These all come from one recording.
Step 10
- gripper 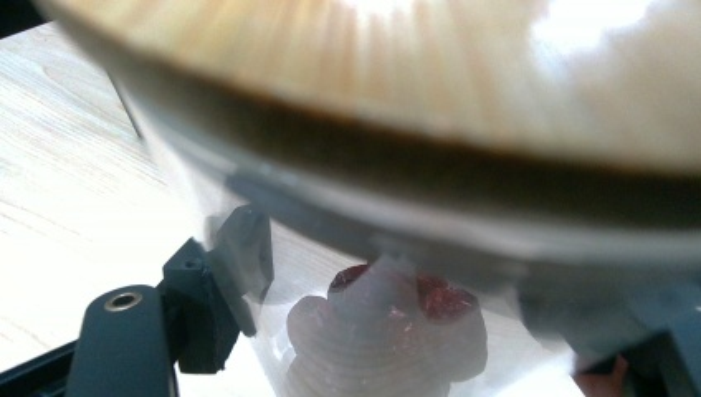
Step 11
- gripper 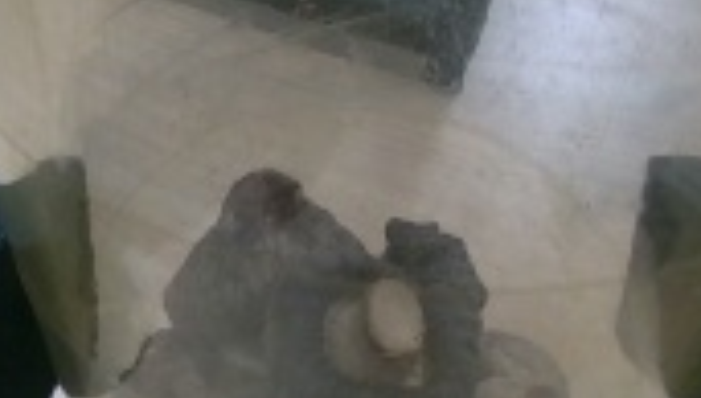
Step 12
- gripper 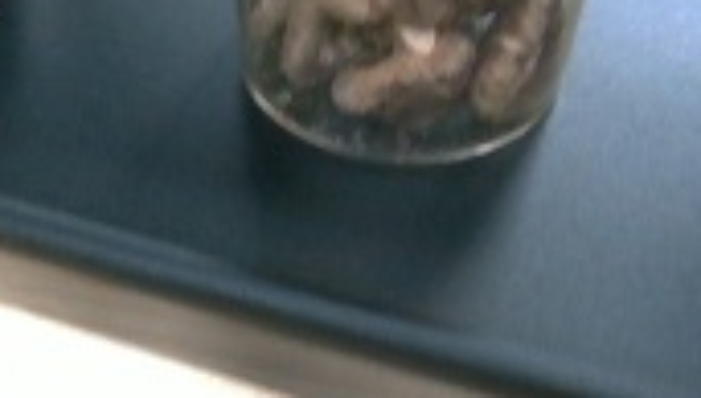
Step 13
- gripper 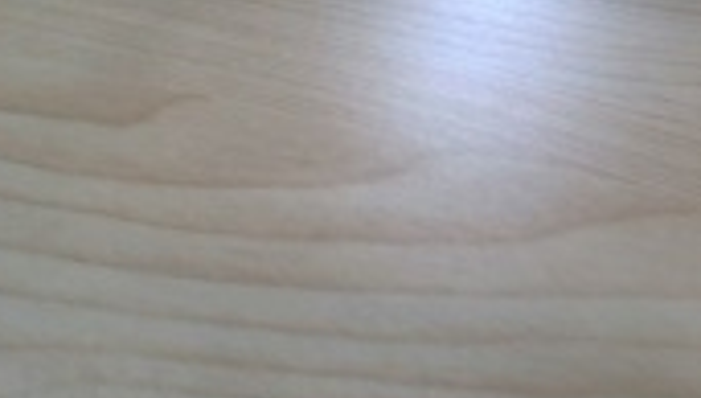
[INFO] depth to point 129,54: 18.6 cm
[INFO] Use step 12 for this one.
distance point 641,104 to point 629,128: 0.8 cm
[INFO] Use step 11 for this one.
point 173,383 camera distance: 6.7 cm
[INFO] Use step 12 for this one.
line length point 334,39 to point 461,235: 3.9 cm
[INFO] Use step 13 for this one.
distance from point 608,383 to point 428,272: 3.4 cm
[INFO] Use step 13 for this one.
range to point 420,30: 20.6 cm
